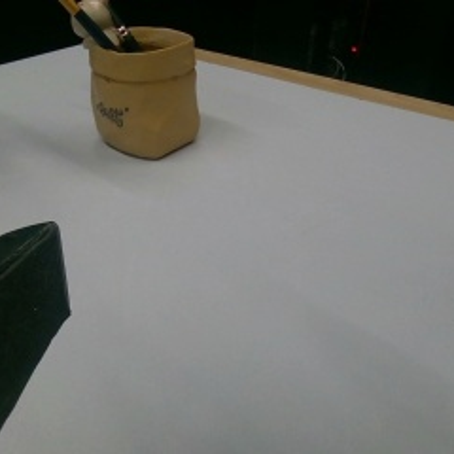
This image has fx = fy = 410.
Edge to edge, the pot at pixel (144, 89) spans 7.8 cm.
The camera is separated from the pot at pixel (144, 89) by 27.6 cm.
